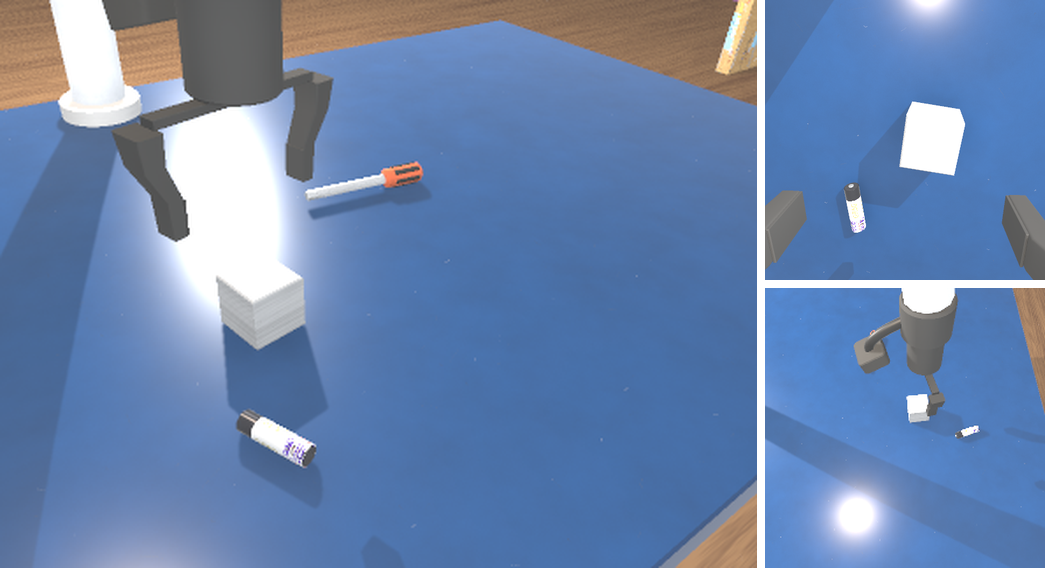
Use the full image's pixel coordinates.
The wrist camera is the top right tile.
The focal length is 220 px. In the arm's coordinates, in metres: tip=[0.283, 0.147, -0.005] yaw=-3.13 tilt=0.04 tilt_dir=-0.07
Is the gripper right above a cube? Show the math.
Cube: pixel (932, 138)
Spot straight below the gripper: (916, 149)
Gap right in the picture ≈ 0.012 m
Gap up in the picture ≈ 0.010 m
Picture right, in the arm's axes = (cos(yaw), sin(yaw)) = (cos(-3.13), sin(-3.13)) = (-1.000, -0.012)
Picture up, in the arm's axes = (-sin(yaw), cos(yaw)) = (0.012, -1.000)
Move = gap right × picture right + gap up × picture up = 0.012 × (-1.000, -0.012) + 0.010 × (0.012, -1.000) = (-0.012, -0.010) m
Target = tip + move = (0.283, 0.147) + (-0.012, -0.010) = (0.271, 0.137) m
Distance to move = √((-0.012)² + (-0.010)²) = 0.016 m
Lined up (within 0.02 m)? 0.016 < 0.02, so yes
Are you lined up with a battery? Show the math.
Battery: pixel (854, 207)
Spot straight below the gripper: (916, 149)
Gap right in the picture ≈ -0.063 m
Gap up in the picture ≈ -0.079 m
Picture right, in the arm's axes = (cos(yaw), sin(yaw)) = (cos(-3.13), sin(-3.13)) = (-1.000, -0.012)
Picture up, in the arm's axes = (-sin(yaw), cos(yaw)) = (0.012, -1.000)
Move = gap right × picture right + gap up × picture up = -0.063 × (-1.000, -0.012) + (-0.079) × (0.012, -1.000) = (0.062, 0.080) m
Target = tip + move = (0.283, 0.147) + (0.062, 0.080) = (0.345, 0.227) m
Distance to move = √(0.062² + 0.080²) = 0.101 m
Lined up (within 0.02 m)? 0.101 ≥ 0.02, so no
